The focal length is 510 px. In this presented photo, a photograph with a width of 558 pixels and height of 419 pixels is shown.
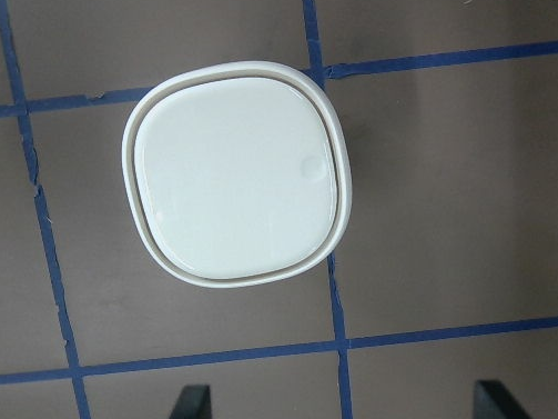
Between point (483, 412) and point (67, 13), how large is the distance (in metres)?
0.412

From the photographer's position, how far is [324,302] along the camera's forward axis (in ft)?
1.496

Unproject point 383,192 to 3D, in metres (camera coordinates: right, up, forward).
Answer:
(0.089, 0.014, 0.433)

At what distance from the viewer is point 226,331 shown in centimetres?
46.5

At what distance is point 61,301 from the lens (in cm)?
46.4

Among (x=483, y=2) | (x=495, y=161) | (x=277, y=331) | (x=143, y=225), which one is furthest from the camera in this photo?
(x=277, y=331)

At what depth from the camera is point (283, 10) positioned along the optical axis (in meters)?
0.406

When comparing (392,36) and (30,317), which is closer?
(392,36)

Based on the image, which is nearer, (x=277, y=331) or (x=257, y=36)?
(x=257, y=36)

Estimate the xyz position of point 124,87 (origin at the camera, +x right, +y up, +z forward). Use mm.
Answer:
(-125, 99, 424)

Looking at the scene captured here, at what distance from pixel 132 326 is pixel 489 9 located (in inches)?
15.90

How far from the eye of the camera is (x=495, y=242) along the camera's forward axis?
0.439 m

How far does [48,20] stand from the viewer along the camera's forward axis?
41.5cm

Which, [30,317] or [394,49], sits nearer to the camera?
[394,49]

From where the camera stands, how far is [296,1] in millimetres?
405

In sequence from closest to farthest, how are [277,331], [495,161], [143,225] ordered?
[143,225], [495,161], [277,331]

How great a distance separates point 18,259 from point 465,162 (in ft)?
1.289

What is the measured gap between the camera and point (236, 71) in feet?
0.941

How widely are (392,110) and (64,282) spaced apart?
1.048 ft

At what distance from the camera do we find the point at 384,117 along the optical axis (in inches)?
16.55

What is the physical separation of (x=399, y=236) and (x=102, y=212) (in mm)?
256

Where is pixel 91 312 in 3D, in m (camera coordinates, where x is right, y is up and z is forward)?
(-0.167, -0.092, 0.466)

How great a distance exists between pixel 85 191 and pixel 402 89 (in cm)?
27.8
